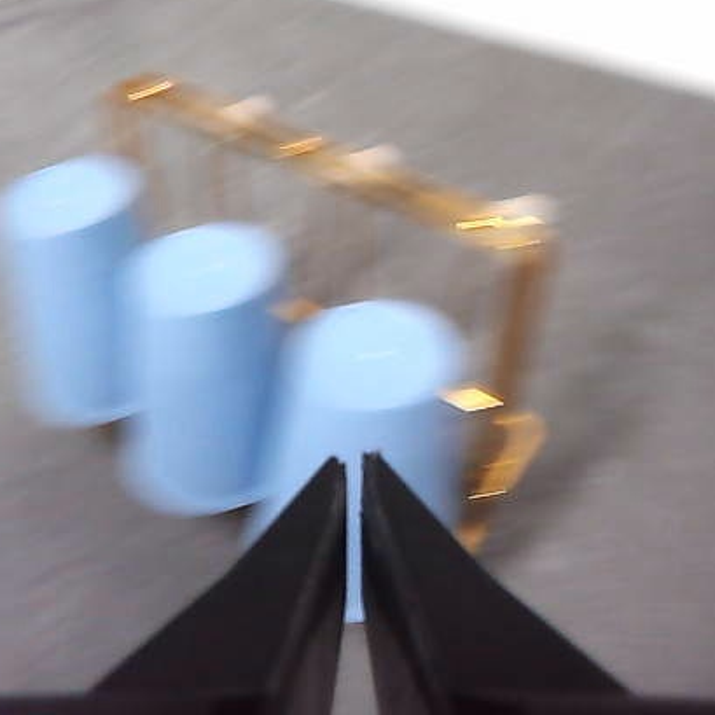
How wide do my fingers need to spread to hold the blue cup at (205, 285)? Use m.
The width across the blue cup at (205, 285) works out to 0.061 m.
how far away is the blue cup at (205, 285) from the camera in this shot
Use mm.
Measured from the camera, the blue cup at (205, 285) is 307 mm away.
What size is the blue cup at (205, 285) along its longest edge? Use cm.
The longest visible dimension of the blue cup at (205, 285) is 12.5 cm.
